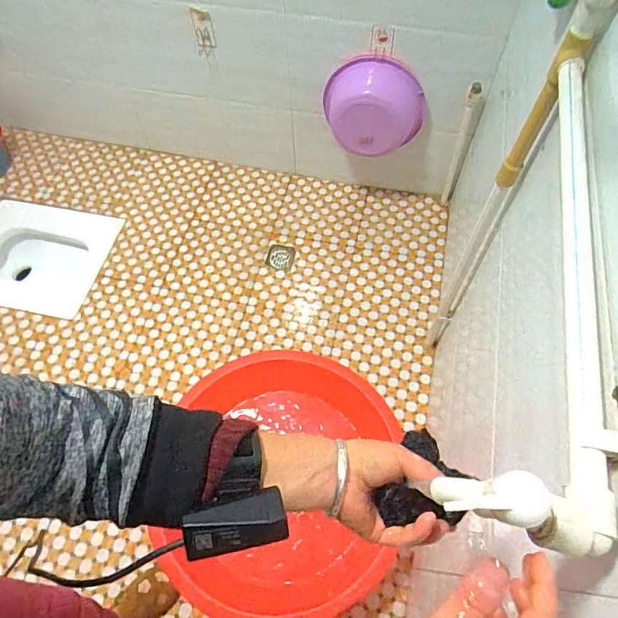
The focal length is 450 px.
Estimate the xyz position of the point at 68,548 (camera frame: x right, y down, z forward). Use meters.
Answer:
(-0.592, 0.588, 1.101)

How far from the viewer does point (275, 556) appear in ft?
3.592

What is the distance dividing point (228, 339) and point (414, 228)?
74.0 centimetres

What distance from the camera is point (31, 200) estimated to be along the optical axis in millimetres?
1680

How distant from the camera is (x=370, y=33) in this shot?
3.875 feet

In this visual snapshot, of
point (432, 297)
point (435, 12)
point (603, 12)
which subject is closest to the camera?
point (603, 12)

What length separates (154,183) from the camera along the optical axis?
66.89 inches

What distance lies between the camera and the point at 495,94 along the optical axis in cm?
119.5

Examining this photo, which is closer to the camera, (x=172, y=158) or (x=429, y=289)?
(x=429, y=289)

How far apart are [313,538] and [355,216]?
3.381ft

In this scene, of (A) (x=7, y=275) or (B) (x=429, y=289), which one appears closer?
(B) (x=429, y=289)

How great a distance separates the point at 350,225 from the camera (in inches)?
62.05

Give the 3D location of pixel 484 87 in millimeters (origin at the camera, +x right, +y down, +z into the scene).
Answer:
(474, -597, 1206)

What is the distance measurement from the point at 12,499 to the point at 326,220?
1.395 metres

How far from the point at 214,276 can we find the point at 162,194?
444 millimetres

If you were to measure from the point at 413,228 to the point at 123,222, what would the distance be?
3.401ft

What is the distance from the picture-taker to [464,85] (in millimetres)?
1246

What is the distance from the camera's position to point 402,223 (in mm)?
1570

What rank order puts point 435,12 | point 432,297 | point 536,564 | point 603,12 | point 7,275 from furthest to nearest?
point 7,275 → point 432,297 → point 435,12 → point 603,12 → point 536,564

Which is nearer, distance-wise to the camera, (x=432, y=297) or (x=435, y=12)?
(x=435, y=12)

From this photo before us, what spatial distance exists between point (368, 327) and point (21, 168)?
57.78 inches

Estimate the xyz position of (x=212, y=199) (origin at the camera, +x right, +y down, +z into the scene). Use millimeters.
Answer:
(-359, -410, 1669)

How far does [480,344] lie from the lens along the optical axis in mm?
1322
